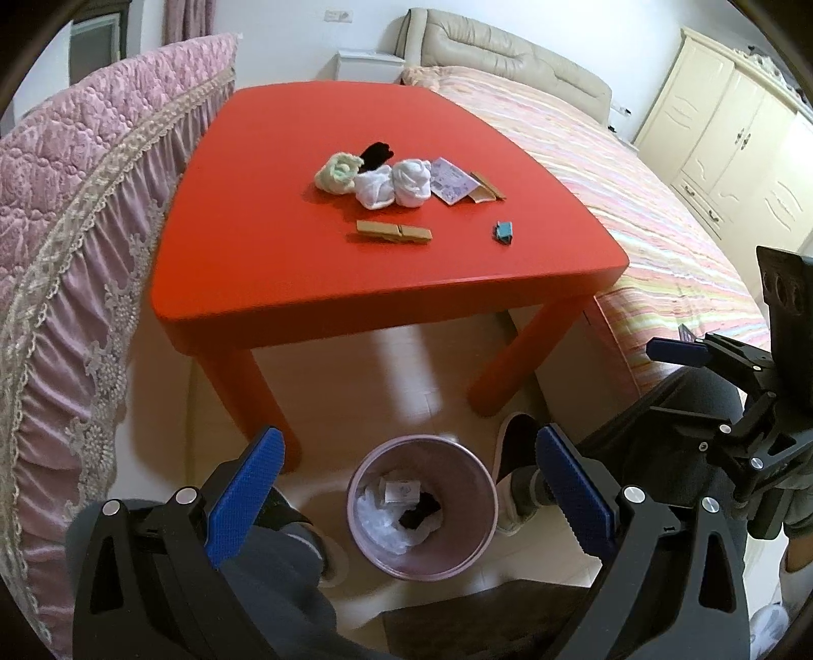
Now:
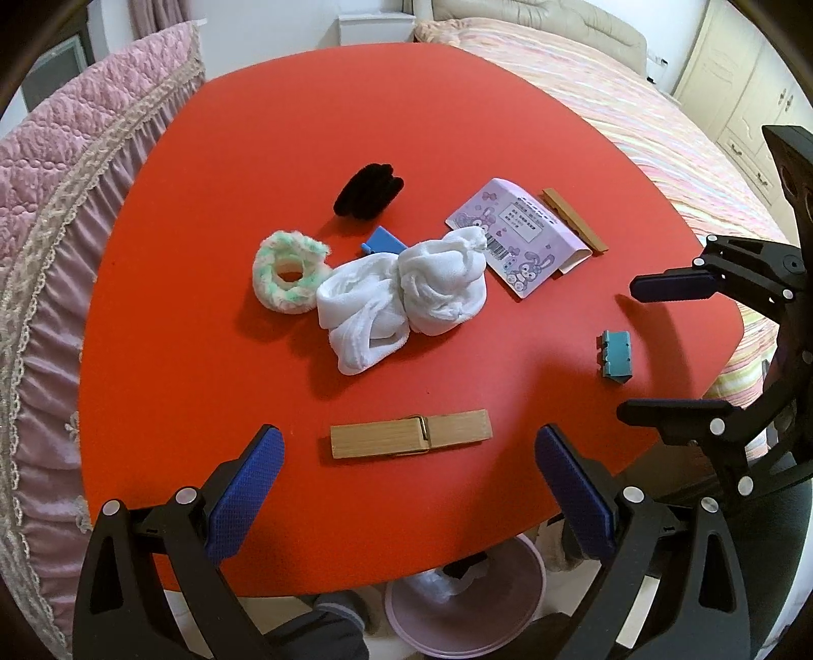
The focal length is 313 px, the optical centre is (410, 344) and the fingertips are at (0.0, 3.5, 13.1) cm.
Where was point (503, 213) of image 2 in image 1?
[442, 172]
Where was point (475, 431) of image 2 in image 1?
[424, 234]
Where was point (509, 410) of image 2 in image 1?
[439, 241]
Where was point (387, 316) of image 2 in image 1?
[386, 187]
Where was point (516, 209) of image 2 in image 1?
[450, 170]
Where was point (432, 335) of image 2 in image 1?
[404, 205]
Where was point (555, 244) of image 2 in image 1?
[468, 183]
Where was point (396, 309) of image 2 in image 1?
[390, 185]
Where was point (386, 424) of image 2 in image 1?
[382, 224]
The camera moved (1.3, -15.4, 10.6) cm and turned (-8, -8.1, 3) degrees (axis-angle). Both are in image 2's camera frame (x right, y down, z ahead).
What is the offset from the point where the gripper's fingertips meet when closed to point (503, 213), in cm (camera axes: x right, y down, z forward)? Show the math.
Match in image 1: (442, 172)
Lens distortion: too large to triangulate
Estimated depth ≈ 15.4 cm
Right of the camera ≈ 5.1 cm
Down from the camera ≈ -7.1 cm
From the fingertips = (right, down, depth) - fingertips = (5.1, -7.1, 15.4) - (0.0, 3.5, 13.1) = (5.1, -10.6, 2.3) cm
If I closed now, would that point be between the fingertips? no
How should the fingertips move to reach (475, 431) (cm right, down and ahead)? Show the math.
Match in image 1: (424, 234)
Lens distortion: small
Without the rotation = (424, 234) rotated by (8, 8.1, -3) degrees = (464, 178)
Shift in y = 178 - 431 = -253 px
Pixels from centre = 178 - 344 = -166 px
Depth = (focal length · move down - pixels from centre · move ahead) / shift = (313 · (-15.4) - (-166) · 10.6) / (-253) = (-4820.2 - (-1759.6)) / (-253) = -3060.6 / (-253) = 12.1 cm
Right of the camera ≈ 2.6 cm
Down from the camera ≈ 3.5 cm
From the fingertips = (right, down, depth) - fingertips = (2.6, 3.5, 12.1) - (0.0, 3.5, 13.1) = (2.6, 0.0, -1.0) cm
If I closed now, would that point be between the fingertips? maybe
